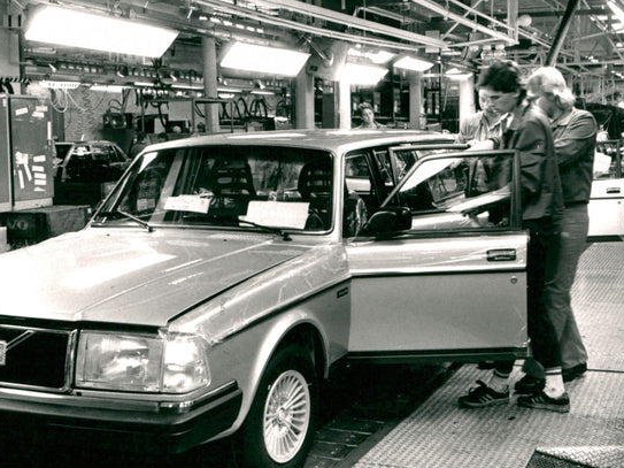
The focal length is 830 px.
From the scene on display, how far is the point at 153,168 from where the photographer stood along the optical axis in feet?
16.3

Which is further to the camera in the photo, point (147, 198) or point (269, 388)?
point (147, 198)

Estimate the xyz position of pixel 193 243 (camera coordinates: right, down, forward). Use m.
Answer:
(-0.62, 0.05, 4.38)

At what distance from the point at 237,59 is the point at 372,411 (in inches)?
241

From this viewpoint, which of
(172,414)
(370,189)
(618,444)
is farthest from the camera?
(370,189)

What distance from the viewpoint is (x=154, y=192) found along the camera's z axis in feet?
16.2

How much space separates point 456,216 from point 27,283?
2651 mm

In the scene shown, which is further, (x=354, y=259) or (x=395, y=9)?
(x=395, y=9)

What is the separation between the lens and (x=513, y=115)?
16.7ft

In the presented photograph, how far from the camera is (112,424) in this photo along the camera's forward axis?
10.3 feet

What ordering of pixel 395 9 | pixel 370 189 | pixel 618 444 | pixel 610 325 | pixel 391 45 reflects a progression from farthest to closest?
pixel 395 9 > pixel 391 45 > pixel 610 325 > pixel 370 189 > pixel 618 444

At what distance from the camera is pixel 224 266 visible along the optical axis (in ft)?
12.8

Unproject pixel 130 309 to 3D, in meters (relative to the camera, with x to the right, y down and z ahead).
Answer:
(-0.72, 0.30, 3.31)

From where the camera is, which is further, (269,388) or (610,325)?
(610,325)

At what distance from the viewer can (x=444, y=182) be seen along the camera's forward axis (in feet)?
18.8

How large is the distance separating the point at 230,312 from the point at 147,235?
55.0 inches

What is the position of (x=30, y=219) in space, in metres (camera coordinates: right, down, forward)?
(-2.51, -0.13, 7.39)

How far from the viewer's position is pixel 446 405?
16.7ft

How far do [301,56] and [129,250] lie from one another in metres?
7.56

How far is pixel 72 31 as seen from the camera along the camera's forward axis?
7.48 m

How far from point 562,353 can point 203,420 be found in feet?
9.88

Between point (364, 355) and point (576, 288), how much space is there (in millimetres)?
4728

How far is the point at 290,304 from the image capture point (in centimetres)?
379
